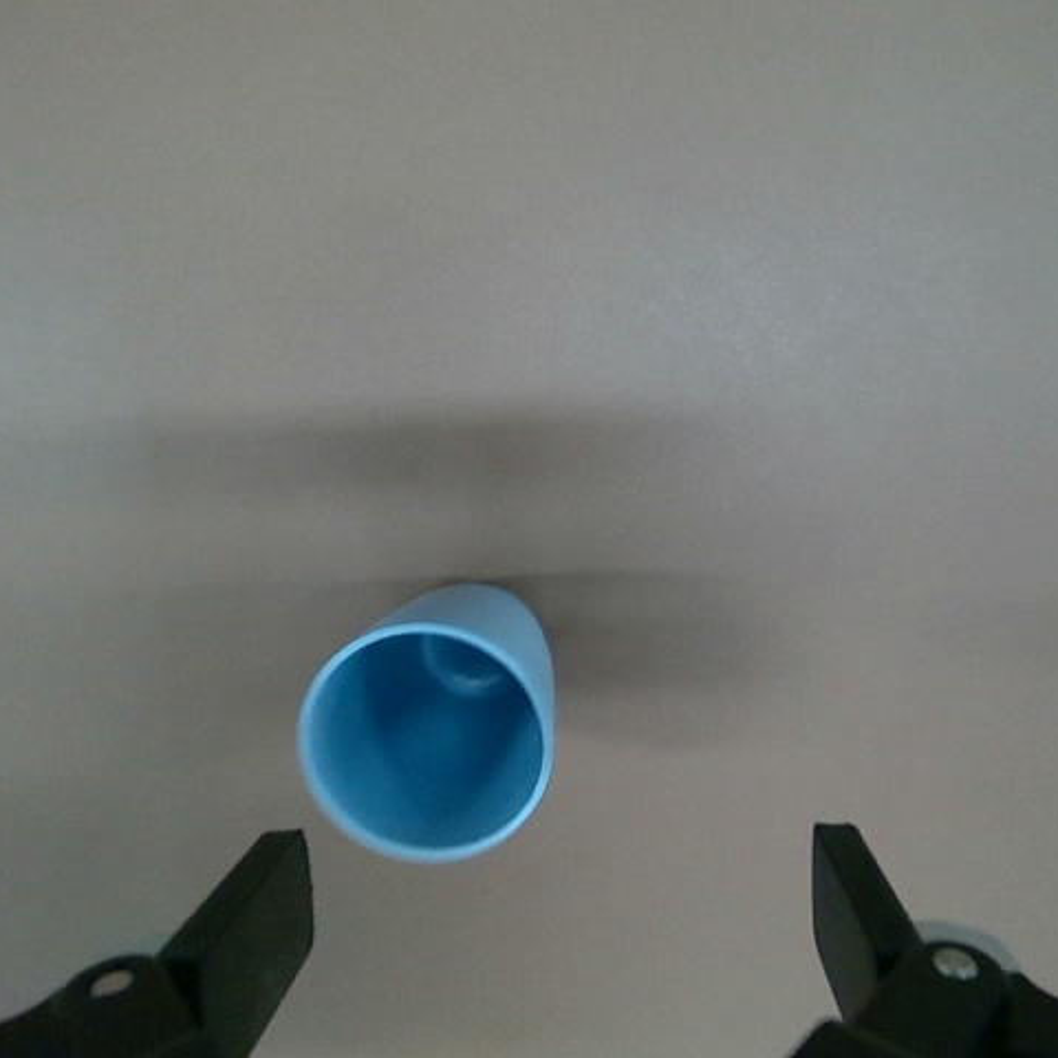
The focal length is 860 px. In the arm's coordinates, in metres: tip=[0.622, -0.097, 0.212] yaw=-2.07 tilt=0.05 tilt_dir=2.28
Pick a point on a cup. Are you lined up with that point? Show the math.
Cup: pixel (428, 717)
Where the gripper would land: (596, 595)
Gap right in the picture ≈ -0.068 m
Gap up in the picture ≈ -0.044 m
Picture right, in the arm's axes = (cos(yaw), sin(yaw)) = (cos(-2.07), sin(-2.07)) = (-0.479, -0.878)
Picture up, in the arm's axes = (-sin(yaw), cos(yaw)) = (0.878, -0.479)
Move = gap right · picture right + gap up · picture up = -0.068 · (-0.479, -0.878) + (-0.044) · (0.878, -0.479) = (-0.006, 0.081) m
Goal = tip + move = (0.622, -0.097) + (-0.006, 0.081) = (0.616, -0.016) m
Length of the move = √((-0.006)² + 0.081²) = 0.081 m
Lined up (within 0.02 m)? 0.081 ≥ 0.02, so no
